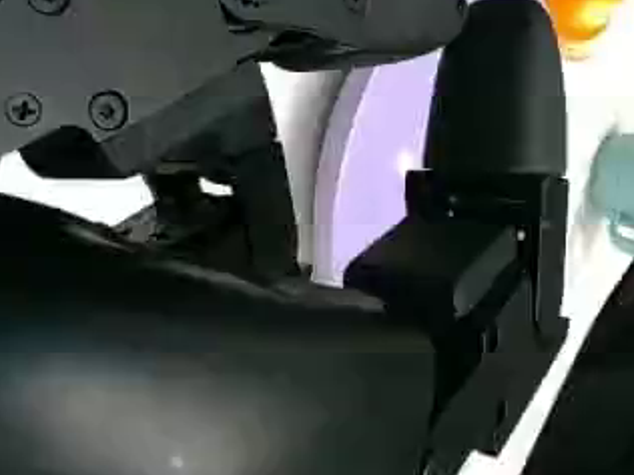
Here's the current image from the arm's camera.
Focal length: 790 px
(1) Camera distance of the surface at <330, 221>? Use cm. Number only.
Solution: 28.8
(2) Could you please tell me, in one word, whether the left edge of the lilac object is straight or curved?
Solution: Curved
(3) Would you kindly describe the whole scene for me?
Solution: A black and grey robotic gripper fills much of the close-up view, with a lilac, plate-like object visible between its parts. Behind it is a bright white background, with a glossy orange object at the top right and a pale teal object at the right edge.
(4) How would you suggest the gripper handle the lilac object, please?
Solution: Grip it gently by its rim and keep it steady while moving it.
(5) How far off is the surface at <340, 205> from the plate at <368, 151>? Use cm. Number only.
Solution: 2.7
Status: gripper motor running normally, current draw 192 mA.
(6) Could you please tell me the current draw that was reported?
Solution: The reported current draw is 192 mA.
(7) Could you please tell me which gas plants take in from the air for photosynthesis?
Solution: Carbon dioxide
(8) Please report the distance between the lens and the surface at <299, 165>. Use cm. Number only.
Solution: 30.0
